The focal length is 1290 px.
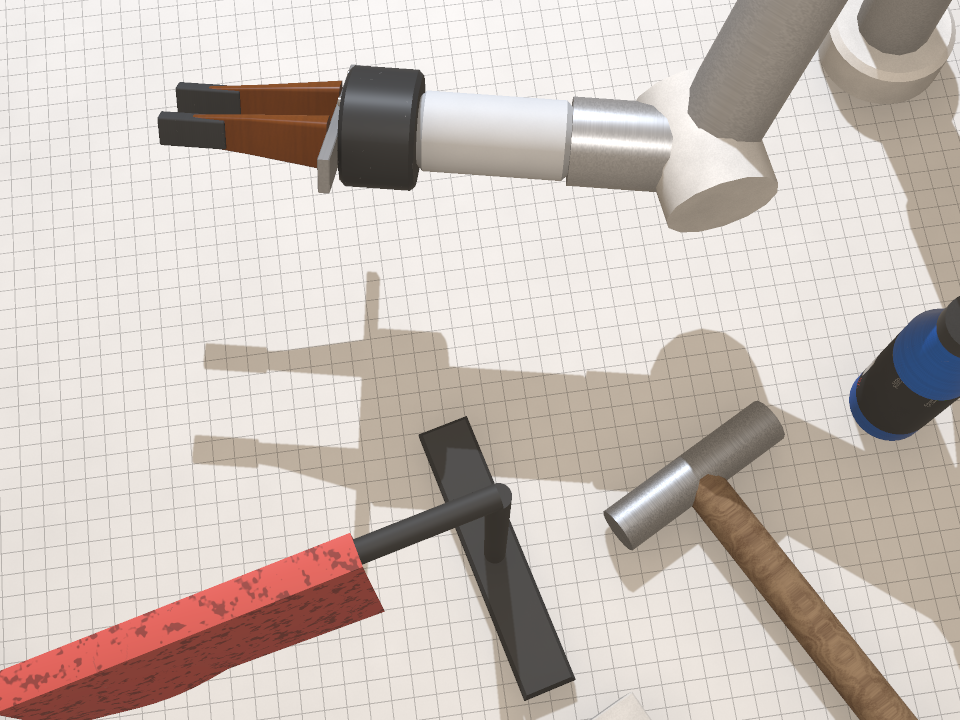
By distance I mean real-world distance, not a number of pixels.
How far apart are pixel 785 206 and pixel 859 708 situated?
302 mm

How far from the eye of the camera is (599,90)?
32.41 inches

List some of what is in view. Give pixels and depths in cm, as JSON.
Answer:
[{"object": "hammer", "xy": [755, 551], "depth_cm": 70.7}]

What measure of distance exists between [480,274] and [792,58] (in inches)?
9.52

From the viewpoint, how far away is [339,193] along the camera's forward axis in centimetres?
80.1

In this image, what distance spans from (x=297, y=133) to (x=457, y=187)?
16.7cm

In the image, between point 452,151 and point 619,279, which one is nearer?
point 452,151

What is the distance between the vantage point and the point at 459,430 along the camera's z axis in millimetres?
741

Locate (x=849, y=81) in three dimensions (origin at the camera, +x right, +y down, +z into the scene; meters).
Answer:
(0.231, -0.174, 0.807)

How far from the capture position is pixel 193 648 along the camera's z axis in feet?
1.878

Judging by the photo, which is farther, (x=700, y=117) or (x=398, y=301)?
(x=398, y=301)

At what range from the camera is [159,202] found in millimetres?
799

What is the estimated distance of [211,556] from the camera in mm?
731

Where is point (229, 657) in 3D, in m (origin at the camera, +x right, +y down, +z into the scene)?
(-0.120, 0.142, 0.616)

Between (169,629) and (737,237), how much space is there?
16.65 inches

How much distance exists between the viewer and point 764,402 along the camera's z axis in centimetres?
75.9

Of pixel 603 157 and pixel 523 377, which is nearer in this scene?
pixel 603 157

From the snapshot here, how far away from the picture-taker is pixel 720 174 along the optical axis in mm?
639
